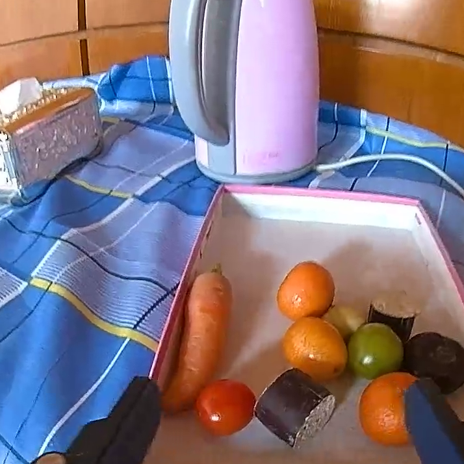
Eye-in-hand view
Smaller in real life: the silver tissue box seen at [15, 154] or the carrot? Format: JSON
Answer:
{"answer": "carrot"}
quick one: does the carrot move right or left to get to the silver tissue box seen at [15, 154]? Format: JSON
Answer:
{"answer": "left"}
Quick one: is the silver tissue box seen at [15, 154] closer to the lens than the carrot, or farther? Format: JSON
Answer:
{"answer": "farther"}
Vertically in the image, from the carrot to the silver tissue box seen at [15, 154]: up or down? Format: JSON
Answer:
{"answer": "up"}
